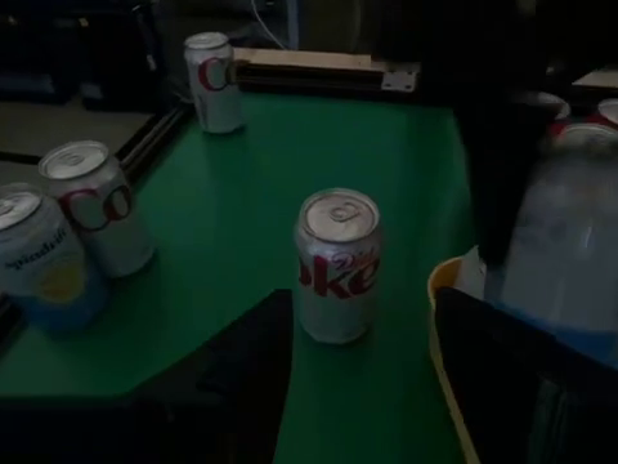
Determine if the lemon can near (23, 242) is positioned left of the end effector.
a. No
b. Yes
b. Yes

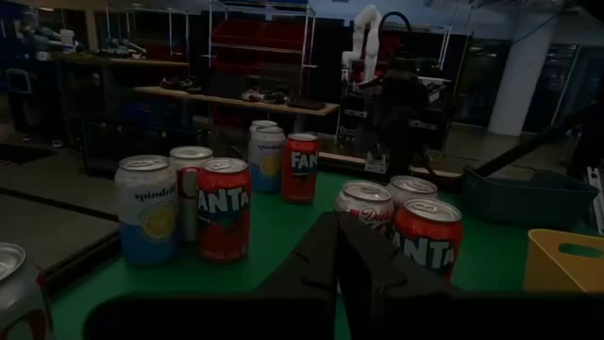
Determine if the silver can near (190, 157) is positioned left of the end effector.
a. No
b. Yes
b. Yes

